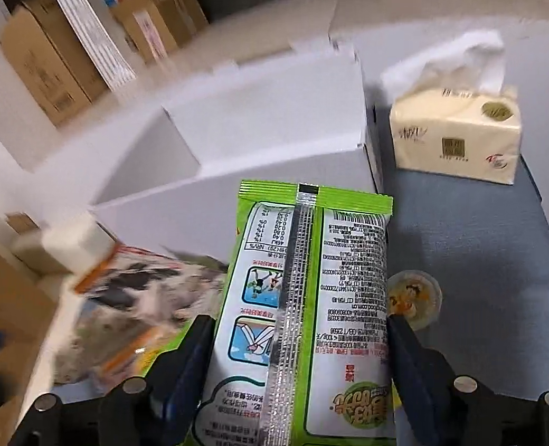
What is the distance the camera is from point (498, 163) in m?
0.264

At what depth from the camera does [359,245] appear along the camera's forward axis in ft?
0.425

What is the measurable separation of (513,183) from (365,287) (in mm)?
278

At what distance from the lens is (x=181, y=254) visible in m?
0.362

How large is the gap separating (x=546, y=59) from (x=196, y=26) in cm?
86.5

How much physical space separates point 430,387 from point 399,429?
16.1cm

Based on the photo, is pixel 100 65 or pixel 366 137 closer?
pixel 366 137

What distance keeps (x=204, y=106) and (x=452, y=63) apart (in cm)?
32.8

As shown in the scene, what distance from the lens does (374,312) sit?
0.349ft

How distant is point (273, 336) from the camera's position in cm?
10.2

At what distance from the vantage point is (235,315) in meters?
0.108

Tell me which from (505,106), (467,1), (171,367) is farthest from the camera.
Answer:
(467,1)

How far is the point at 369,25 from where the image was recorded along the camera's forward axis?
369 millimetres

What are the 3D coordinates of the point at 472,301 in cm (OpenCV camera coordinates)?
(15.9, 6.3, 22.1)

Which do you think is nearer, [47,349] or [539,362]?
[539,362]

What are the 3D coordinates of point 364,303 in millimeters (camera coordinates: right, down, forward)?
(32, 29, 109)

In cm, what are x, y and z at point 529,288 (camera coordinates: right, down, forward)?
(21.0, 5.3, 20.3)

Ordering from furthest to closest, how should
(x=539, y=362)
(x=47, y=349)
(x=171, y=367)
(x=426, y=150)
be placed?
(x=47, y=349)
(x=426, y=150)
(x=539, y=362)
(x=171, y=367)

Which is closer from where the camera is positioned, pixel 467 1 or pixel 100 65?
pixel 467 1

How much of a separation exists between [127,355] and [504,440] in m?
0.319

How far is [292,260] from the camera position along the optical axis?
125 mm

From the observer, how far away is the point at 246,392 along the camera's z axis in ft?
0.292
